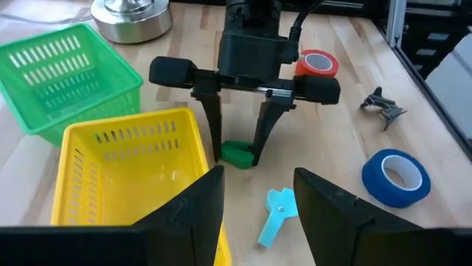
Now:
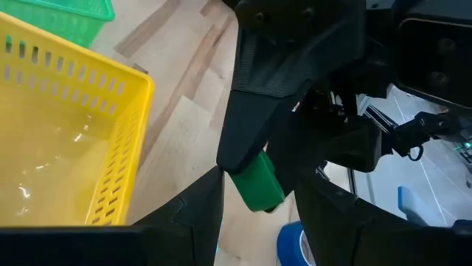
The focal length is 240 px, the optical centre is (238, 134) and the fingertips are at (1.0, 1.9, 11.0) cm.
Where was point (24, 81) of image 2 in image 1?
[118, 156]
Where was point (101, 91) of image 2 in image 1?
[163, 135]
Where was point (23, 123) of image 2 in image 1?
[131, 182]
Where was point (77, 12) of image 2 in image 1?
[121, 93]
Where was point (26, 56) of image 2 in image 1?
[110, 139]
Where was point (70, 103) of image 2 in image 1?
[150, 155]
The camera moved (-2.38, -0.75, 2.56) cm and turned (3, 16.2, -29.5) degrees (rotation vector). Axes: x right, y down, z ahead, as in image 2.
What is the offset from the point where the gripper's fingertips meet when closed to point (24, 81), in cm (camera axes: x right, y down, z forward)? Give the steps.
Match in image 1: (118, 156)
Lens distortion: small
Corrected for the turn = (118, 156) rotated by (-3, -16.2, 29.5) degrees = (22, 79)
Disparity in x = 22 − 24 = -2 px, too small to triangulate
Estimated depth ≈ 17.4 cm
Right of the camera ≈ -15.7 cm
Down from the camera ≈ -3.9 cm
From the fingertips = (right, down, depth) − fingertips = (-15.7, -3.9, 17.4) − (1.0, 1.9, 11.0) = (-16.7, -5.8, 6.4) cm
Would closing now pinch that exact spot? no
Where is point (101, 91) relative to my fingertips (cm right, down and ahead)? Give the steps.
Match in image 1: (163, 135)
Lens distortion: small, but the parallax is too slight for a reliable depth
Estimated depth ≈ 18.7 cm
Right of the camera = (x − centre x) × depth ÷ focal length = (101 − 238) × 18.7 ÷ 240 = -10.7 cm
Down from the camera = (y − centre y) × depth ÷ focal length = (91 − 134) × 18.7 ÷ 240 = -3.4 cm
From the fingertips = (right, down, depth) − fingertips = (-10.7, -3.4, 18.7) − (1.0, 1.9, 11.0) = (-11.7, -5.3, 7.7) cm
Would closing now pinch that exact spot? no
